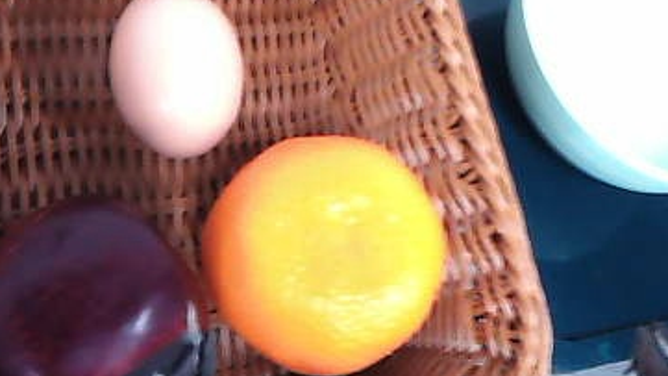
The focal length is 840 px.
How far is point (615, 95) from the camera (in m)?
0.413
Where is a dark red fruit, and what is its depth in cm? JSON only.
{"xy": [82, 291], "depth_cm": 21.7}
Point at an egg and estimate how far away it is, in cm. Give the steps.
Location: (176, 67)
Endpoints: (110, 71), (243, 71)
Span in the image = 243 - 110 = 133 px
Real span ≈ 4.3 cm
Depth = focal length · real span / span in the image = 840 · 4.3 / 133 = 27.2 cm
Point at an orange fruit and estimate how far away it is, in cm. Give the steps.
Location: (324, 236)
Endpoints: (242, 170), (408, 336)
Span in the image = √((408 - 242)² + (336 - 170)²) = 235 px
Real span ≈ 7.4 cm
Depth = focal length · real span / span in the image = 840 · 7.4 / 235 = 26.5 cm
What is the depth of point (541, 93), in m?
0.338
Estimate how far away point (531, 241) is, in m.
0.366
